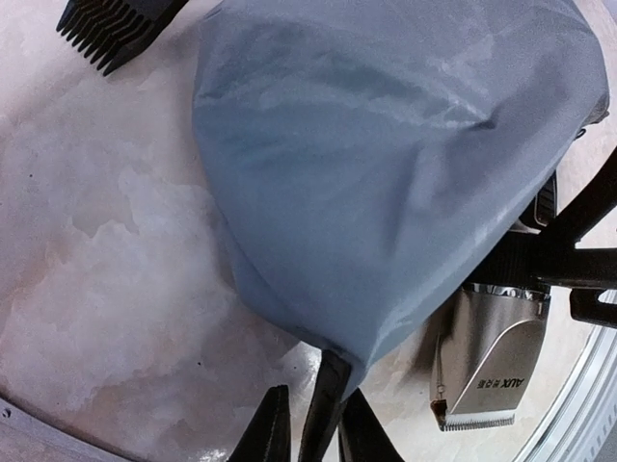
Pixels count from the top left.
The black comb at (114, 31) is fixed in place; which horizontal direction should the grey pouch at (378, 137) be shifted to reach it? Left.
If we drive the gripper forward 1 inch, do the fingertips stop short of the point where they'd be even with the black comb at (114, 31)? Yes.
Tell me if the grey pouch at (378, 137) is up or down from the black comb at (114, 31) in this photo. Down.
